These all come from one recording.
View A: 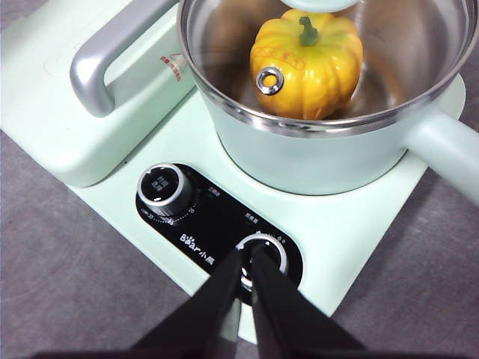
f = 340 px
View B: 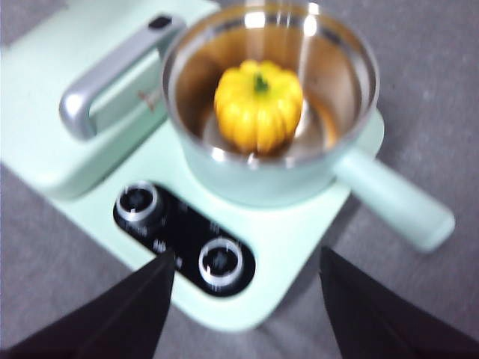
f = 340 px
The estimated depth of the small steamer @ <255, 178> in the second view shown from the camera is 23.1 cm.
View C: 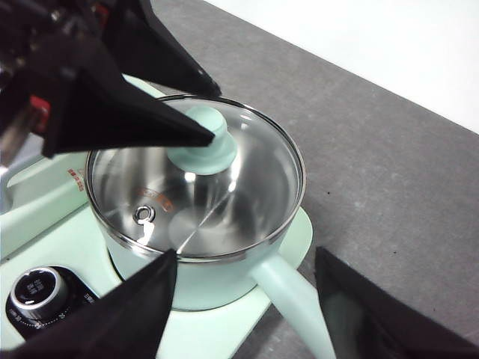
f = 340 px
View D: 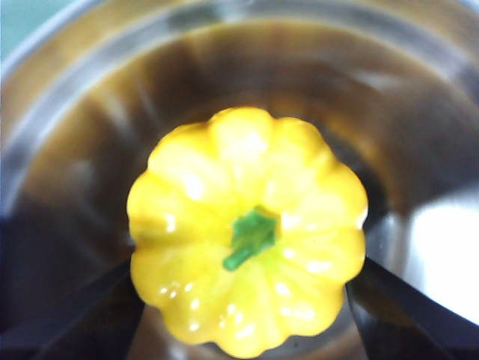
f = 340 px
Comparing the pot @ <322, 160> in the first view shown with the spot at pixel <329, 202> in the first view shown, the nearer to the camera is the pot @ <322, 160> in the first view shown.
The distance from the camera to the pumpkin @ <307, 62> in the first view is 21.2 cm.
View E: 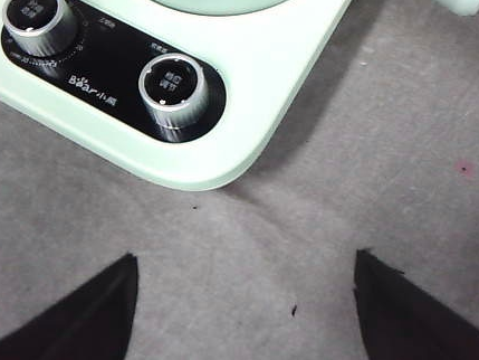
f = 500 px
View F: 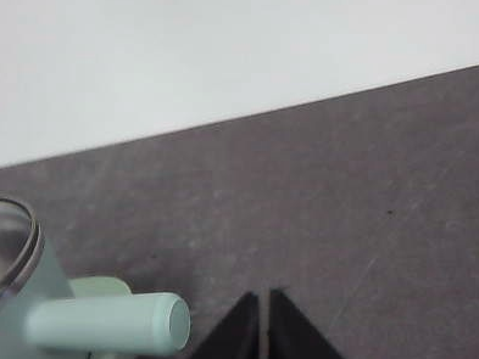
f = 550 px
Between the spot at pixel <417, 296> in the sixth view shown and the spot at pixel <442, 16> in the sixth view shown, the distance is 43.8 cm.
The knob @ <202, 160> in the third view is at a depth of 22.4 cm.
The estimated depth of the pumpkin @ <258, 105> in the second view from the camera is 26.7 cm.
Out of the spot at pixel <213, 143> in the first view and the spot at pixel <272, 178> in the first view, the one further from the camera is the spot at pixel <213, 143> in the first view.
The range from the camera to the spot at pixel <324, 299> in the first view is 20.6 cm.
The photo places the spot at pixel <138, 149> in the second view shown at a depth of 31.8 cm.
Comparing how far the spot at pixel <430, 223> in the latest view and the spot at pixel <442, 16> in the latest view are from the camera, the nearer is the spot at pixel <430, 223> in the latest view.
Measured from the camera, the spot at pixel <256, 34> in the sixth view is 72.0 cm away.
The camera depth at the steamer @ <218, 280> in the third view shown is 22.7 cm.
